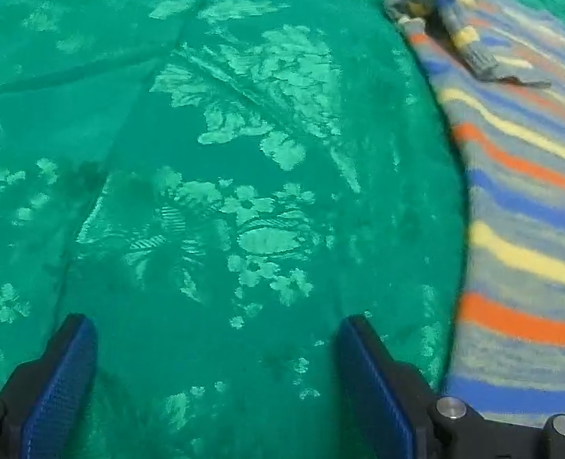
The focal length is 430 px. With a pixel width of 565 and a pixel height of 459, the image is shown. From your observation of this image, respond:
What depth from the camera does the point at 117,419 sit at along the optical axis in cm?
10.6

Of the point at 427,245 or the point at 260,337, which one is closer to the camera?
the point at 260,337

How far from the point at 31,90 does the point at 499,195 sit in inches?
8.64

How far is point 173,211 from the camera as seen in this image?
0.146 metres

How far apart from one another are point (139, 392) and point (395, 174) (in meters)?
0.134

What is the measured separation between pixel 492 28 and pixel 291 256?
0.289 meters

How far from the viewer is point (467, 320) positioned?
0.146m

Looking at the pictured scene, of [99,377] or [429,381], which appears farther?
[429,381]

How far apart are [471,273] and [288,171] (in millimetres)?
84

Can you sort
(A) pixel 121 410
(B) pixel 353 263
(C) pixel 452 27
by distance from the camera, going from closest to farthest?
(A) pixel 121 410 → (B) pixel 353 263 → (C) pixel 452 27

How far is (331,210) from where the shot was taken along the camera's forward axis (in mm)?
163

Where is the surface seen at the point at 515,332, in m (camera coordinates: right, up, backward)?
(0.094, -0.041, -0.148)

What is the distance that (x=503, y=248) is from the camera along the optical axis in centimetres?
16.6

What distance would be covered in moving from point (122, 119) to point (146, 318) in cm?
8.7

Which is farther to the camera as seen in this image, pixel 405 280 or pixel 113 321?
pixel 405 280

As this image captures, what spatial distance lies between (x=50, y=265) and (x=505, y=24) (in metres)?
0.410

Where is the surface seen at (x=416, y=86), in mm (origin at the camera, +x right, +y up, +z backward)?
(78, 79, -224)

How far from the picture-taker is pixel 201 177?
15.7 centimetres

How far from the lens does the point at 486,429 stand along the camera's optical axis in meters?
0.074

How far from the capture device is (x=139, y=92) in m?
0.174

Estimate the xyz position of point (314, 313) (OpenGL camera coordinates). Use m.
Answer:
(0.011, -0.027, -0.138)

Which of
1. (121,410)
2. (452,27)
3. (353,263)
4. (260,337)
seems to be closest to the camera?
(121,410)

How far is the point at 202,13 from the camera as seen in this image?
0.725ft
